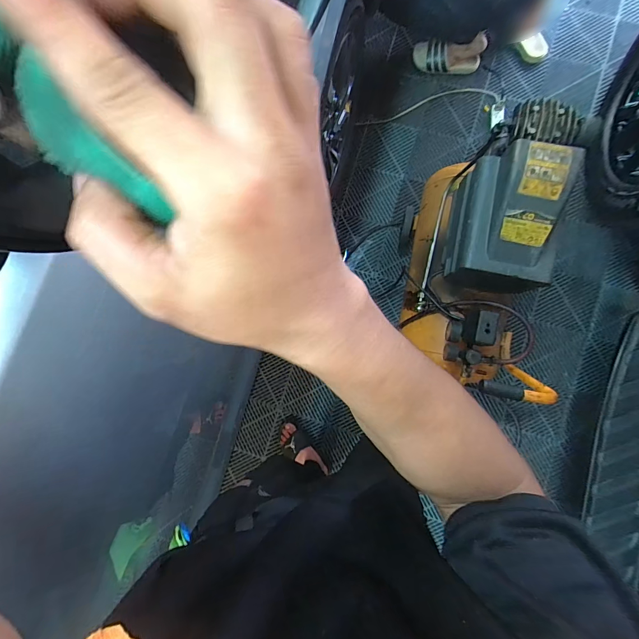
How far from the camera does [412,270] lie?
1.030 meters

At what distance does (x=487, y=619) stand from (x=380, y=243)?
1.178 m

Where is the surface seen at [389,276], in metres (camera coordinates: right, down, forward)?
(0.253, -0.155, 1.255)

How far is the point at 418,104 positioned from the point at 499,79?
12.12 inches

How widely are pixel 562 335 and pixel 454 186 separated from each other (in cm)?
67.6

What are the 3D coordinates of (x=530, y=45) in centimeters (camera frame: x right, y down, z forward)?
(76.5, -99.2, 125.4)

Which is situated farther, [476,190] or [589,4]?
[589,4]

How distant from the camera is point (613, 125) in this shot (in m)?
1.141

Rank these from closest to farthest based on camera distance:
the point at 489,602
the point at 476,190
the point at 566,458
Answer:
1. the point at 489,602
2. the point at 476,190
3. the point at 566,458

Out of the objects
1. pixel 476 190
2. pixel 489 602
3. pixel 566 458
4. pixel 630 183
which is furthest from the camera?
pixel 566 458

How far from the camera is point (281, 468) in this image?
3.097 feet

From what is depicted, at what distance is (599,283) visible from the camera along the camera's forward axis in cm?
116.1

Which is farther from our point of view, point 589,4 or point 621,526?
point 589,4

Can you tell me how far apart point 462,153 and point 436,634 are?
4.520 ft

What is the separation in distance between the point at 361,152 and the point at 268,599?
1351 millimetres

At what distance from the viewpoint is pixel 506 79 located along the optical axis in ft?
4.167

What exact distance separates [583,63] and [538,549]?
68.50 inches

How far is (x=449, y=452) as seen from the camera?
0.229m

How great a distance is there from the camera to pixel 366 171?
1.303 metres

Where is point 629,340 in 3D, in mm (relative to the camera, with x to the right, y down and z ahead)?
(813, 55, 908)

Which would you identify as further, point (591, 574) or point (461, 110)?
point (461, 110)

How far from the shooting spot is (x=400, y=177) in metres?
1.285

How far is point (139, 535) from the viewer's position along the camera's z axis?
0.561 metres
